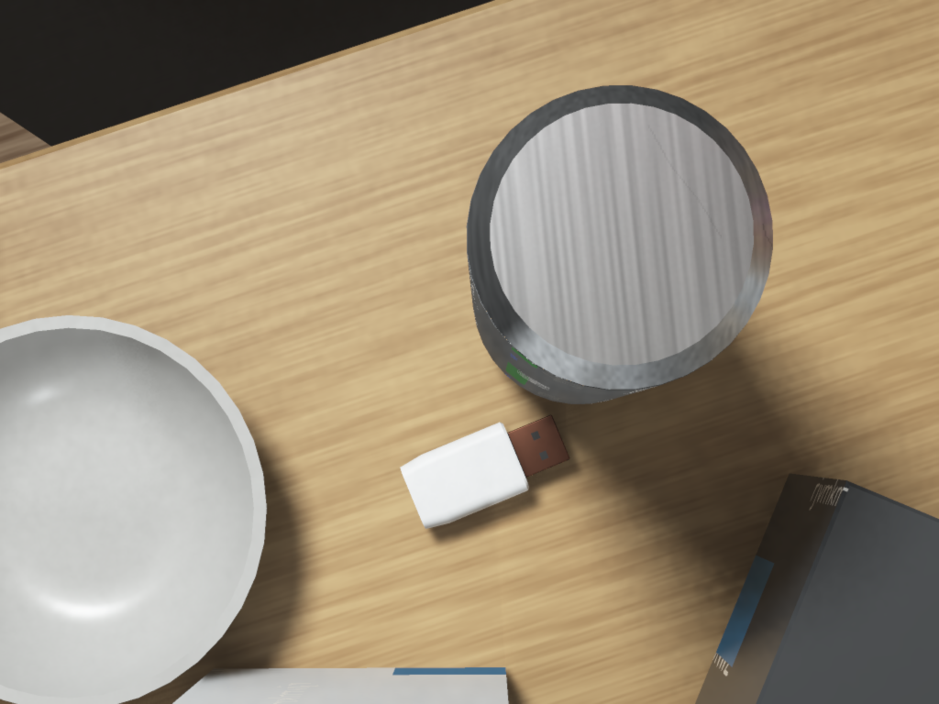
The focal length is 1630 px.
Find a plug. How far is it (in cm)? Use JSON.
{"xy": [480, 469], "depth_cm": 39.9}
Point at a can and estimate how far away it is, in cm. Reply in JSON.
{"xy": [615, 244], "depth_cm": 27.7}
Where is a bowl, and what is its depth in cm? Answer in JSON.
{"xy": [116, 511], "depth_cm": 40.6}
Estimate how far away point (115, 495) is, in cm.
40.6
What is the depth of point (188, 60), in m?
1.15
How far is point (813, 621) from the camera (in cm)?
34.0
